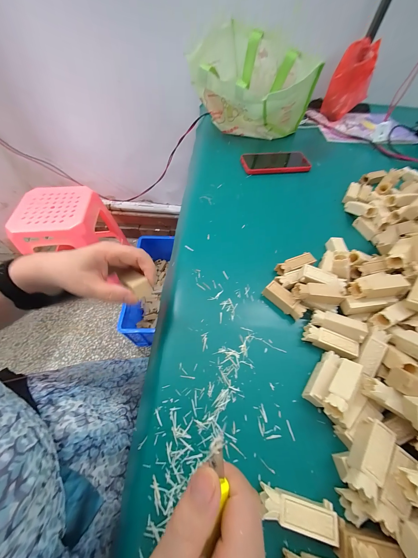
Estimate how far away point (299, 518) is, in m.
0.167
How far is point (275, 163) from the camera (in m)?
0.510
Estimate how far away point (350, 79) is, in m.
0.601
